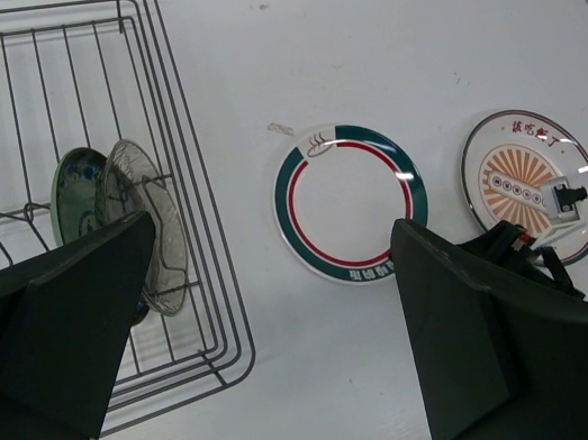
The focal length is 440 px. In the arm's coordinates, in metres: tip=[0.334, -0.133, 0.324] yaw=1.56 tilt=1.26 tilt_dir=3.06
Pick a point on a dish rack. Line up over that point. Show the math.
Dish rack: pixel (52, 61)
Where the gripper would land: (211, 301)
Gap right in the image ≈ -0.188 m
Gap up in the image ≈ 0.242 m
Image right, in the arm's axes = (cos(yaw), sin(yaw)) = (cos(1.56), sin(1.56)) = (0.011, 1.000)
Image up, in the arm's axes = (-sin(yaw), cos(yaw)) = (-1.000, 0.011)
Move = gap right × image right + gap up × image up = -0.188 × (0.011, 1.000) + 0.242 × (-1.000, 0.011) = (-0.244, -0.185) m
New position = tip + move = (0.334, -0.133) + (-0.244, -0.185) = (0.090, -0.318) m
Length of the move = √((-0.244)² + (-0.185)²) = 0.306 m
Lined up before moving (within 0.02 m)? 0.306 ≥ 0.02, so no
